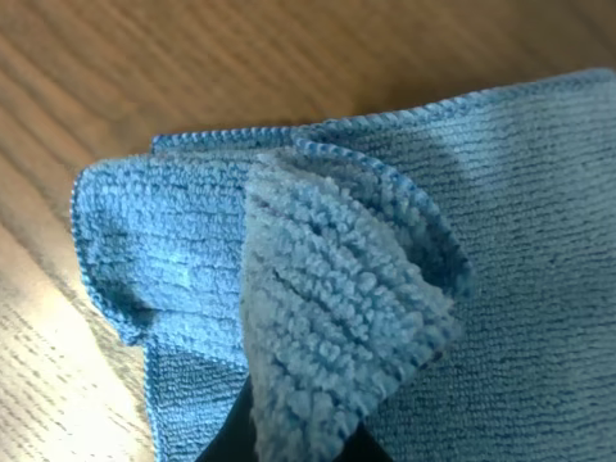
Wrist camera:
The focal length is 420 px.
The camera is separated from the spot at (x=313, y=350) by 7.4cm.
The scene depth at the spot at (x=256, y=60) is 14.1cm.
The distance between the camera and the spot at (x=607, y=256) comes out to 12.5cm.
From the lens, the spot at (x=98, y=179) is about 11.4cm away.
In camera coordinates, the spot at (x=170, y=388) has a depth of 12.9cm.
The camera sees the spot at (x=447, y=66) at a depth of 14.3cm.
